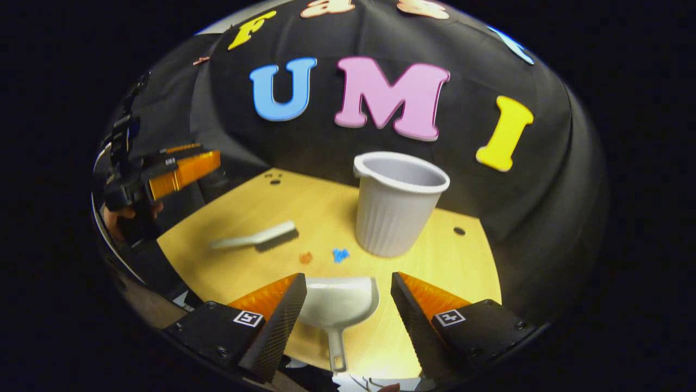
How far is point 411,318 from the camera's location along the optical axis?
0.276 feet

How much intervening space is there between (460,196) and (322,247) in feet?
1.800

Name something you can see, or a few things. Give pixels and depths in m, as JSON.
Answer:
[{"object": "orange scrap", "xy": [306, 257], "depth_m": 0.425}, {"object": "broom", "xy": [260, 237], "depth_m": 0.385}, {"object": "blue scrap", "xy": [340, 254], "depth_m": 0.444}, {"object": "white ribbed bin", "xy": [394, 204], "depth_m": 0.343}, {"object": "white dustpan", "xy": [338, 305], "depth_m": 0.305}, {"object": "desktop", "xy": [462, 261], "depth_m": 0.417}]

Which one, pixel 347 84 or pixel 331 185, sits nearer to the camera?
pixel 347 84

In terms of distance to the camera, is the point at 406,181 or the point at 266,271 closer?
the point at 266,271

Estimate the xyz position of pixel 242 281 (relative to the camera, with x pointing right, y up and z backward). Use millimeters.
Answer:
(-262, -225, -324)

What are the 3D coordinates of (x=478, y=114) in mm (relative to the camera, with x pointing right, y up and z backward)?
(408, 308, -366)

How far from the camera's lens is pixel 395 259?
44.2 centimetres

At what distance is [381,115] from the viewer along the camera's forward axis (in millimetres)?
507

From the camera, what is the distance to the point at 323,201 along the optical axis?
2.159ft

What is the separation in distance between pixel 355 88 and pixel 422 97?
217mm

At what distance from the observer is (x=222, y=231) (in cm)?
45.2

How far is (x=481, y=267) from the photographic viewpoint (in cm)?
38.2

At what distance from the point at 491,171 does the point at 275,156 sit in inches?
37.17

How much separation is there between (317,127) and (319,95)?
14.7 centimetres

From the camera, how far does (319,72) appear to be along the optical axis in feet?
1.464

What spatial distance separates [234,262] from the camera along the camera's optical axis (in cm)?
36.6

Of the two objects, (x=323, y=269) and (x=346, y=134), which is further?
(x=346, y=134)
